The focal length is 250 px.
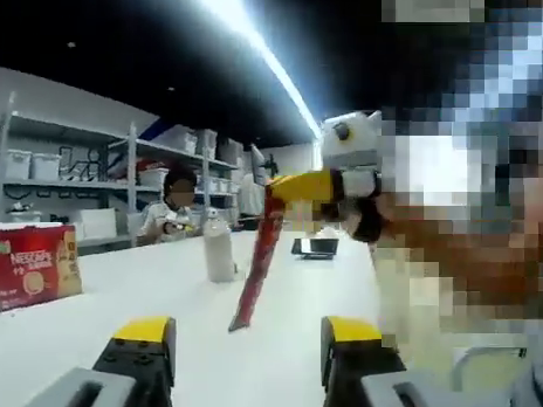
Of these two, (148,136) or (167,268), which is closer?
(167,268)

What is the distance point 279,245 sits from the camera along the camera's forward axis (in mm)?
1241

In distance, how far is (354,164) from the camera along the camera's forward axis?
26.0cm

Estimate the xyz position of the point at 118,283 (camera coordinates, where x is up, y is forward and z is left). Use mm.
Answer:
(-222, 563, 419)

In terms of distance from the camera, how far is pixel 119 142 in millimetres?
2434

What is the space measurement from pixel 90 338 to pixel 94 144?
9.576 ft

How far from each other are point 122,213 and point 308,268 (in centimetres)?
273.7

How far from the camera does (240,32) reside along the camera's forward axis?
82.92 inches

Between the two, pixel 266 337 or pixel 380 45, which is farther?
pixel 380 45

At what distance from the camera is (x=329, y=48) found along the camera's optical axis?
249.3cm

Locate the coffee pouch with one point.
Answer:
(256, 274)

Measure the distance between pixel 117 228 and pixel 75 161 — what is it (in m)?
0.975

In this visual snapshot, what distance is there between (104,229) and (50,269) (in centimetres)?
213.2

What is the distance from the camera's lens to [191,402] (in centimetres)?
17.2

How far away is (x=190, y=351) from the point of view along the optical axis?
27.6 centimetres

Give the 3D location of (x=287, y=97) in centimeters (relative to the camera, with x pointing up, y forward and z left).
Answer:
(173.4, 379.8, -27.5)

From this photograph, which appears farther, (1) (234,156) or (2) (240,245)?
(1) (234,156)

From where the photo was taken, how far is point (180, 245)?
4.507 ft
